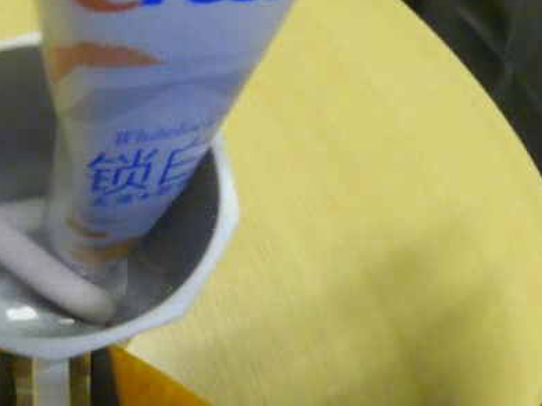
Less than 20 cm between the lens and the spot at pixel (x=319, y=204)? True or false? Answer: false
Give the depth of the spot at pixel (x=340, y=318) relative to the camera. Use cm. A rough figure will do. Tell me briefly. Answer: Estimated at 24 cm.
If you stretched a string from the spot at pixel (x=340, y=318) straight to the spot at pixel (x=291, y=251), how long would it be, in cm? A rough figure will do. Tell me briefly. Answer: approx 5 cm
